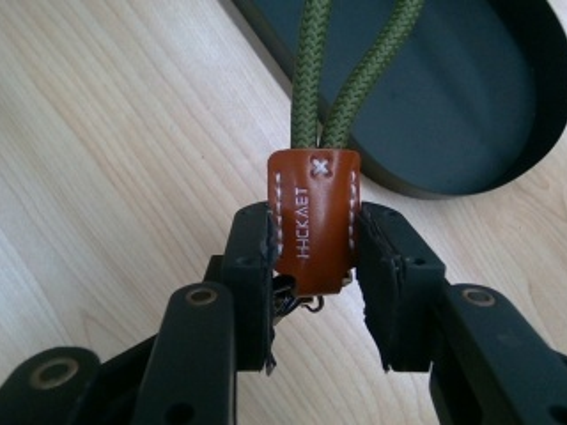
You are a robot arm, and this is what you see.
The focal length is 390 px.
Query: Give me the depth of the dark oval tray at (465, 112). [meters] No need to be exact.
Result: 0.26 meters.
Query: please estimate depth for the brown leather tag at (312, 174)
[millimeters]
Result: Around 92 millimeters.
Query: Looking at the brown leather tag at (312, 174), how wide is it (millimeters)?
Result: Around 19 millimeters across.
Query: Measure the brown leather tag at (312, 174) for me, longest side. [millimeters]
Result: Around 36 millimeters, longest side.
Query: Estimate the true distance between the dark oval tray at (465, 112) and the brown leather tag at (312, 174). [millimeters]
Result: That's roughly 207 millimeters.
